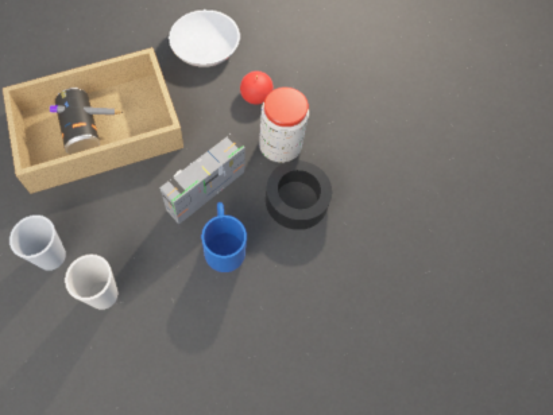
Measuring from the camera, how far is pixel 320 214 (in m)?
0.937

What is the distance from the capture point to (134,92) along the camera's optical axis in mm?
1060

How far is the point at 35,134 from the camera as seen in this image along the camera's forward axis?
1006mm

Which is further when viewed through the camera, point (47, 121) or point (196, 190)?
point (47, 121)

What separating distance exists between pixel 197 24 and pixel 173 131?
0.310 m

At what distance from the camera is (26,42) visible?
109.8 centimetres

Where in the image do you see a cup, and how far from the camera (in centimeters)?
(92,282), 88.6 centimeters

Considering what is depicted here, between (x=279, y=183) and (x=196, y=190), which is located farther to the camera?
(x=279, y=183)

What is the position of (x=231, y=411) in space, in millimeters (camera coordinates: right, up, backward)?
(-71, -306, -848)

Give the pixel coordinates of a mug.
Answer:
[224,241]

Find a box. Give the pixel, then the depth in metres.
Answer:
(204, 178), 0.889 metres

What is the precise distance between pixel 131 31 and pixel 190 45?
14.3 cm

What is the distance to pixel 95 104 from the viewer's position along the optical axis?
104.2 centimetres

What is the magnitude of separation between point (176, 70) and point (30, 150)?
13.28 inches

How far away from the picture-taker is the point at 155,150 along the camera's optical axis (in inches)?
38.95

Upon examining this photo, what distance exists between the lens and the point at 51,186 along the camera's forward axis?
0.966 meters

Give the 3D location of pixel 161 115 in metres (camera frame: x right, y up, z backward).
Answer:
(-0.231, 0.185, -1.042)

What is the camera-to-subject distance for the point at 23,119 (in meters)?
1.018

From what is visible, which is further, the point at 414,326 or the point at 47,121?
the point at 47,121

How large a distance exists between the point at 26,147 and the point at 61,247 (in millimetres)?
239
